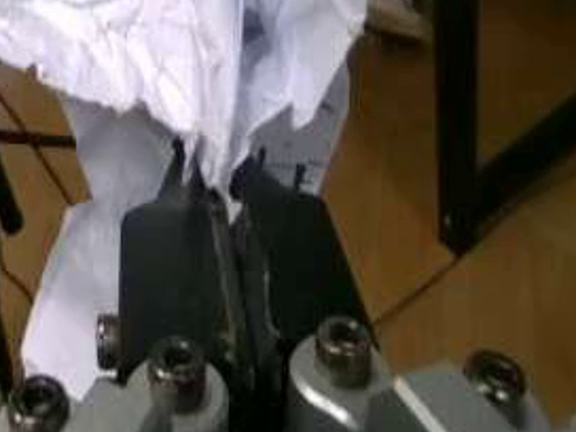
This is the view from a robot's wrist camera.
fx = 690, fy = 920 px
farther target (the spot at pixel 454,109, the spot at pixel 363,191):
spot at pixel 363,191
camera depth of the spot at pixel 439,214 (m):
1.48
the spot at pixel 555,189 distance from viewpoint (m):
1.56
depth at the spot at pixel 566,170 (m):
1.59
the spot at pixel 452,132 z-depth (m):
1.34
